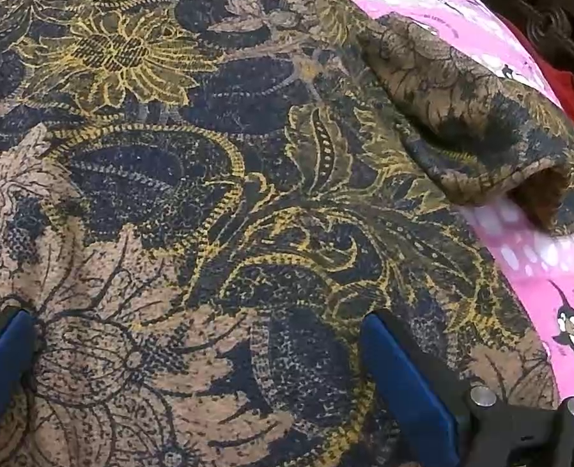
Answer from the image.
### Check whether the distance from the camera to pixel <510, 142> is below 40 centimeters.
Yes.

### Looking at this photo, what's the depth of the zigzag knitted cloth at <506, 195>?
No zigzag knitted cloth in this image.

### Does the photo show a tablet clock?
No.

